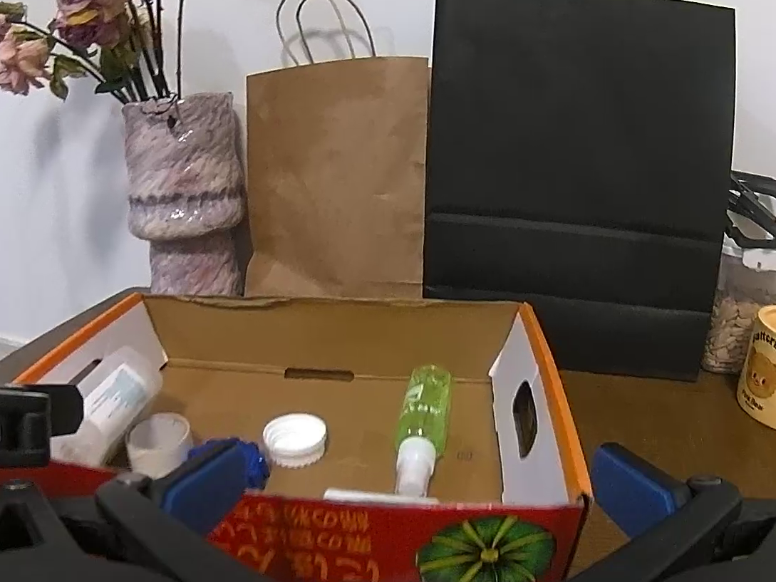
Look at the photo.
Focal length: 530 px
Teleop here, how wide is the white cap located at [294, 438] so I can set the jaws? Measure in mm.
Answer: Edge to edge, the white cap located at [294, 438] spans 41 mm.
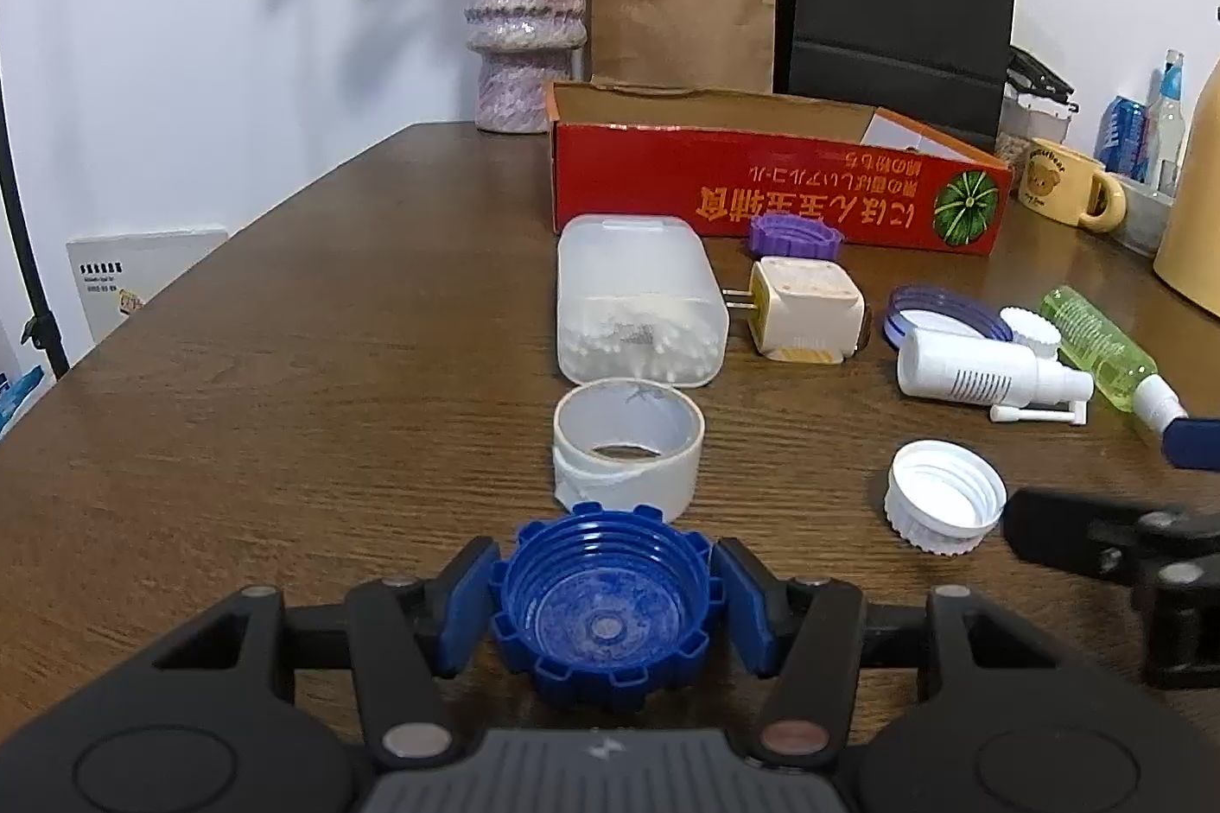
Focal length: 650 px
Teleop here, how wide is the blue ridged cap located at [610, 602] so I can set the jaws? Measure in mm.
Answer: Edge to edge, the blue ridged cap located at [610, 602] spans 48 mm.
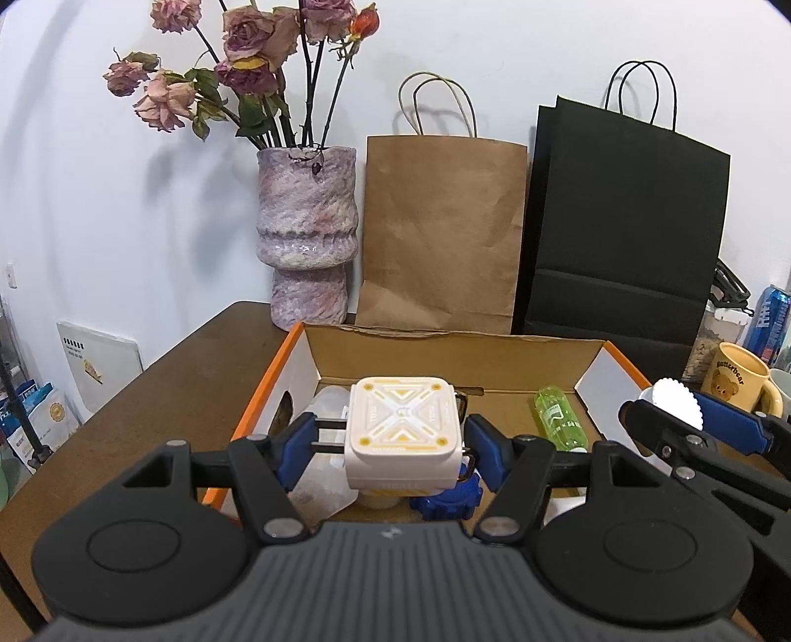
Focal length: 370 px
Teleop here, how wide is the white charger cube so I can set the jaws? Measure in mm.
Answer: Edge to edge, the white charger cube spans 41 mm.
